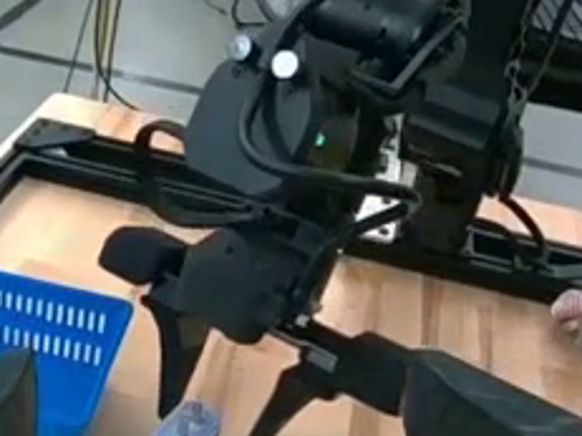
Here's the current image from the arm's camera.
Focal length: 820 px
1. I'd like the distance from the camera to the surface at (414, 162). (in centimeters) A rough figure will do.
About 67 centimeters.
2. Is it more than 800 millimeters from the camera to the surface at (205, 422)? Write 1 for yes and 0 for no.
0
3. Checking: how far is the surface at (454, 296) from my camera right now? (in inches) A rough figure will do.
About 27 inches.
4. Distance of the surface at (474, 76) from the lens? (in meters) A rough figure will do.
About 0.63 meters.
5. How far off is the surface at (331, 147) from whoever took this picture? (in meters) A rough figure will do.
About 0.37 meters.
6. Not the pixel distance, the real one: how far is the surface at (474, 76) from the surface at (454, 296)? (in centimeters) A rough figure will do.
About 18 centimeters.
